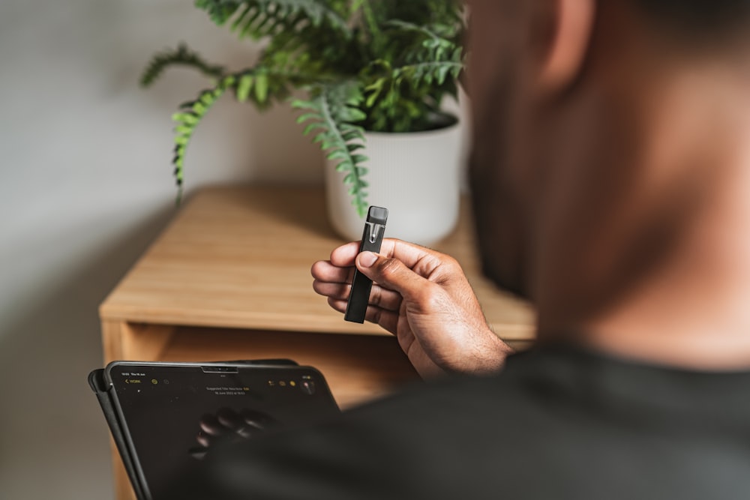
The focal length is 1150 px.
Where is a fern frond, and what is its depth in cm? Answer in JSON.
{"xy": [340, 133], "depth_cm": 126.0}
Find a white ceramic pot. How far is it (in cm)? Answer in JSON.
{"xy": [403, 184], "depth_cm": 135.1}
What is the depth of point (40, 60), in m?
1.574
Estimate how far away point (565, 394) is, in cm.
67.7
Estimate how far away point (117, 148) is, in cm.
161.6
